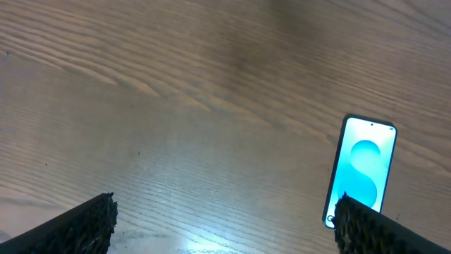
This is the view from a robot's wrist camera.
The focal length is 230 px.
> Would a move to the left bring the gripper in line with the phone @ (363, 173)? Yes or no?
no
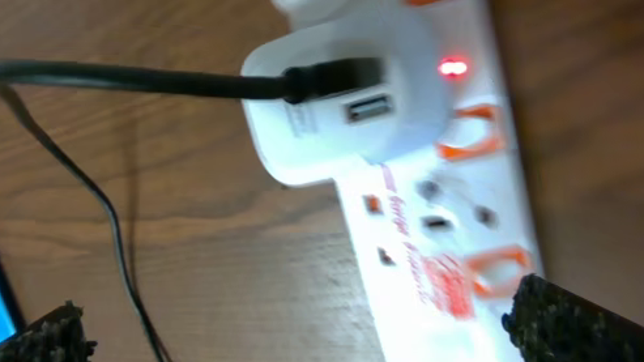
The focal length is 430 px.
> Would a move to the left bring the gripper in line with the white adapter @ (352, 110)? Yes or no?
no
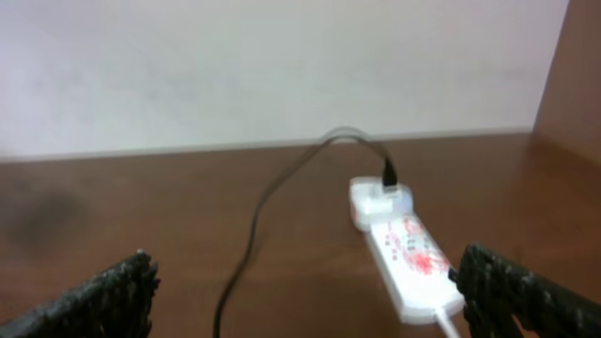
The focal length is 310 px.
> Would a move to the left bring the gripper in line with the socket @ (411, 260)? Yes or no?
no
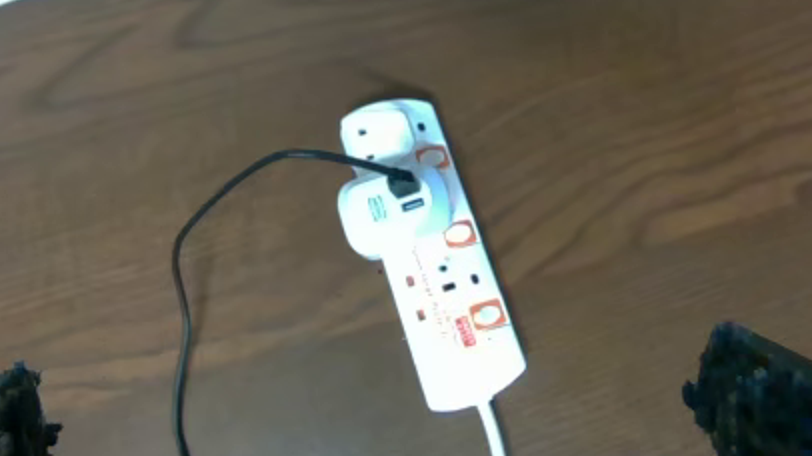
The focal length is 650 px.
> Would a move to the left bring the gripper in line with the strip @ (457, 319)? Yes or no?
no
